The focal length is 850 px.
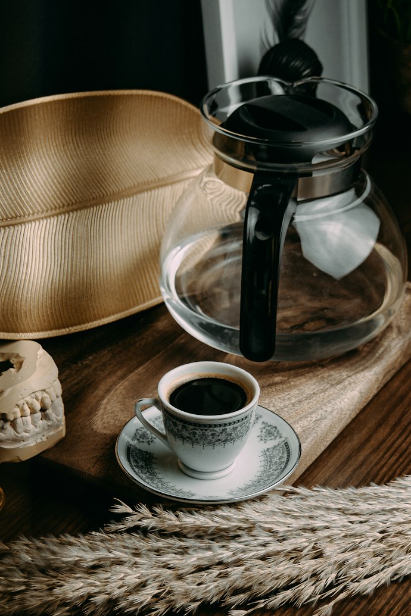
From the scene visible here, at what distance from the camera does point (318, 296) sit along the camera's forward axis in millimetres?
823

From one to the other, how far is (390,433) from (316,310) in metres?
0.14

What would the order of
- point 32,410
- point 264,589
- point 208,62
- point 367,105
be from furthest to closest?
point 208,62 > point 367,105 > point 32,410 > point 264,589

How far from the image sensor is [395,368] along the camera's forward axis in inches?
31.9

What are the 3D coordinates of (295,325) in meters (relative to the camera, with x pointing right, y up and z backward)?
(0.08, -0.02, -0.80)

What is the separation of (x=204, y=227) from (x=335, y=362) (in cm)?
19

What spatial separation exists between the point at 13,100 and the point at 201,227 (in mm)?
214

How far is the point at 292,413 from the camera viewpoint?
73cm

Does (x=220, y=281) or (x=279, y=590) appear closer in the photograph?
(x=279, y=590)

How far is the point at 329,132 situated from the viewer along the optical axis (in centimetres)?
71

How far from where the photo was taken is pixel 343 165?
29.1 inches

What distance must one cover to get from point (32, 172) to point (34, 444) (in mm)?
277

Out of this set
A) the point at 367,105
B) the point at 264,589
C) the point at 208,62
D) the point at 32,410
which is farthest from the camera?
the point at 208,62

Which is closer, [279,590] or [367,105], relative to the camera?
[279,590]

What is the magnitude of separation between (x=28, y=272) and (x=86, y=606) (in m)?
0.34

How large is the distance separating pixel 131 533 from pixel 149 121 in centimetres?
46

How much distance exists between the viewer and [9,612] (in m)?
0.54

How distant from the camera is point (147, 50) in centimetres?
96

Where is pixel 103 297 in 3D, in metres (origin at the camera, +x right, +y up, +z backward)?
(-0.10, 0.01, -0.84)

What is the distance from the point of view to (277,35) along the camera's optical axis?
1.06m

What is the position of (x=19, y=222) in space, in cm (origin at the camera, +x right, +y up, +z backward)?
(-17, 8, -80)

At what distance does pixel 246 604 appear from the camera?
22.5 inches
